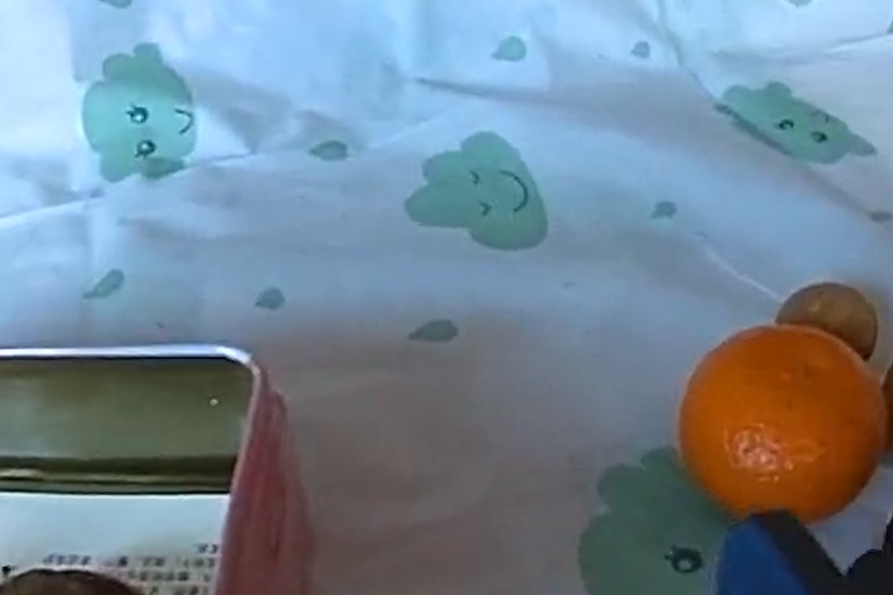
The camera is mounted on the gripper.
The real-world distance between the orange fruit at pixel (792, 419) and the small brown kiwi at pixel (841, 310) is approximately 0.053 meters.
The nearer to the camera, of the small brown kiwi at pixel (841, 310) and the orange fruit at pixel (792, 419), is the orange fruit.
